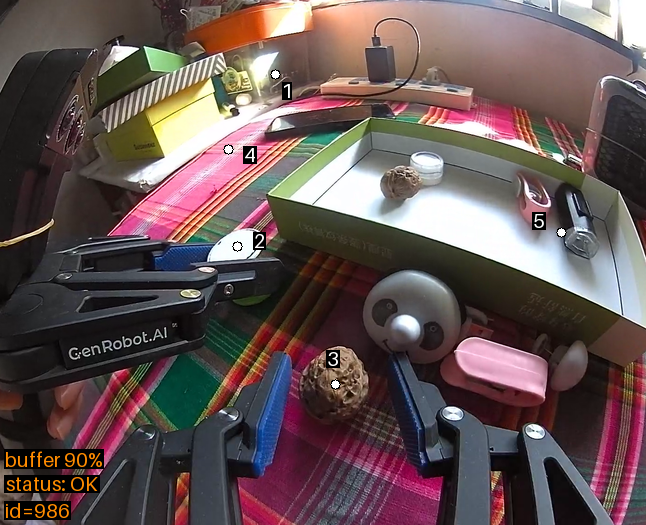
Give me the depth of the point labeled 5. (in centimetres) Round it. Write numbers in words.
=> Sixteen centimetres
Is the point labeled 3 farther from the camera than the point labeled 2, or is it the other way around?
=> The point labeled 2
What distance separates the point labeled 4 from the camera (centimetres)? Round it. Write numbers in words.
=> Thirty-four centimetres
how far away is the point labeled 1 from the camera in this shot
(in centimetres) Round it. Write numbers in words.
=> Fifty-one centimetres
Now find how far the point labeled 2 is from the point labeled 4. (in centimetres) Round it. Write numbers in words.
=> Twenty-five centimetres
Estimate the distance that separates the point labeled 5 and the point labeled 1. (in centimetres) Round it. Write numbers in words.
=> Fifty-nine centimetres
